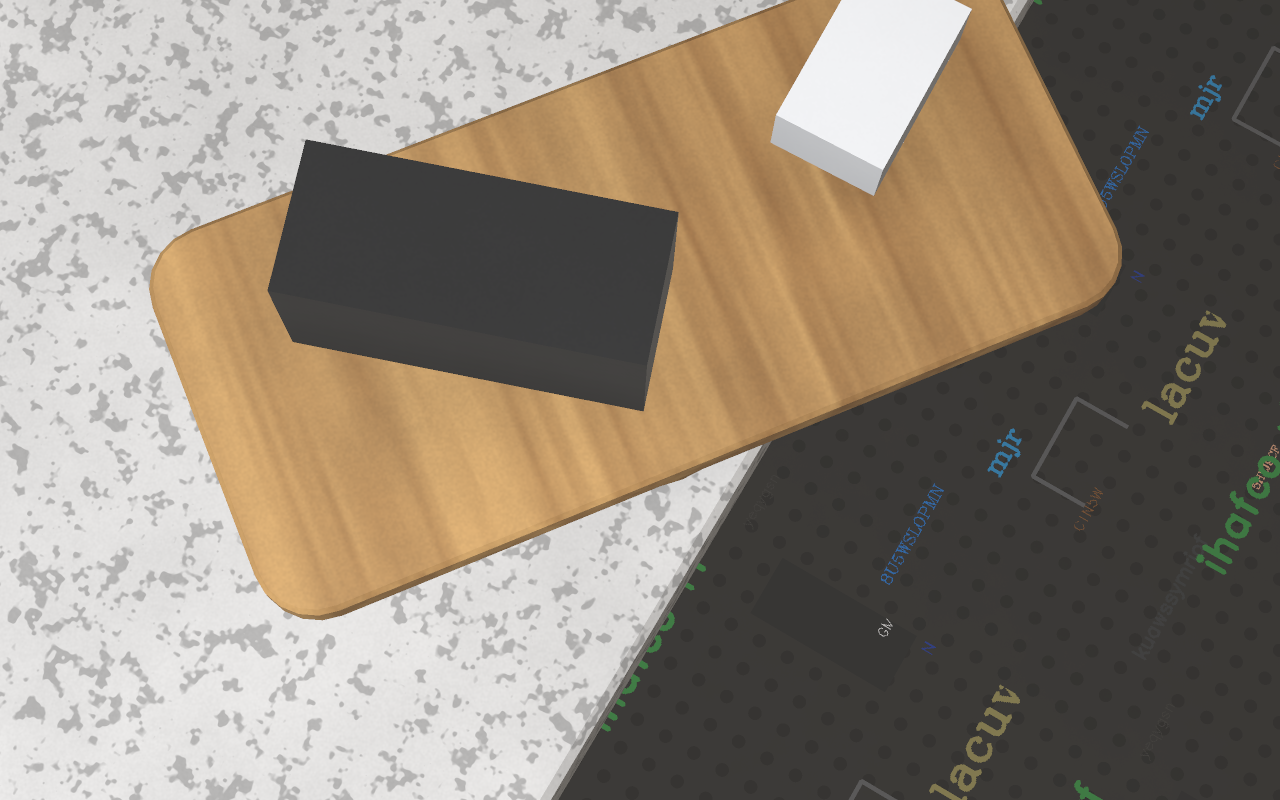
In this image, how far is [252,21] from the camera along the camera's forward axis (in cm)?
54.1

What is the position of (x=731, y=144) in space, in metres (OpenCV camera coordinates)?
(0.019, -0.052, 0.451)

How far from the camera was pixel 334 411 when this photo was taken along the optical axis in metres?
0.44

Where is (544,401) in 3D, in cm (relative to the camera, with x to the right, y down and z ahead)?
(-1.9, 0.0, 43.8)

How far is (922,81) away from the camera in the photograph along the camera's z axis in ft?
1.44

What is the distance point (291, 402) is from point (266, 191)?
0.354ft

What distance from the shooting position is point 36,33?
53.9cm

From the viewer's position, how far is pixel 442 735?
1.636 feet

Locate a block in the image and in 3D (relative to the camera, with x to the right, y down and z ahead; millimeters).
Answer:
(867,85), at (45, -62, 439)

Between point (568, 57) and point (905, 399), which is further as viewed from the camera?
point (905, 399)

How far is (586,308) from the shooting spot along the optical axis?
16.01 inches

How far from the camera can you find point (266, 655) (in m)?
0.50

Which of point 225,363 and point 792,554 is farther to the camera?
point 792,554

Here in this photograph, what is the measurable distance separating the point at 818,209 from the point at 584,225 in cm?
6.0

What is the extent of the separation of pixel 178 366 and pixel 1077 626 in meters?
0.94

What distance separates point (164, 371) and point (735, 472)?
135 mm

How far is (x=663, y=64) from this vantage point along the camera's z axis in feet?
1.50

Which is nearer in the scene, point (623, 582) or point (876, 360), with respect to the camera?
point (876, 360)
